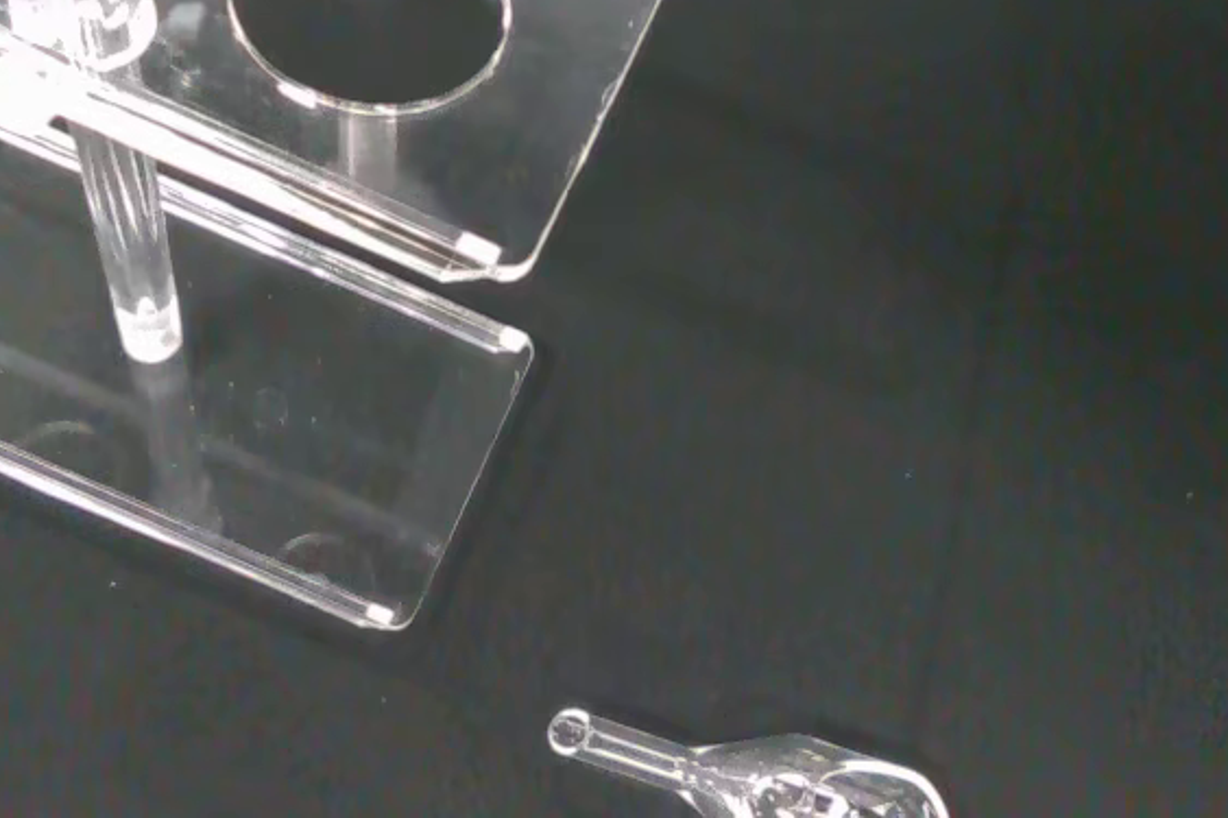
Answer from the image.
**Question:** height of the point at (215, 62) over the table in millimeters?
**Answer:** 185 millimeters

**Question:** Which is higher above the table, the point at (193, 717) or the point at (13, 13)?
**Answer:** The point at (13, 13)

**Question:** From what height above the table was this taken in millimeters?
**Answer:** 359 millimeters

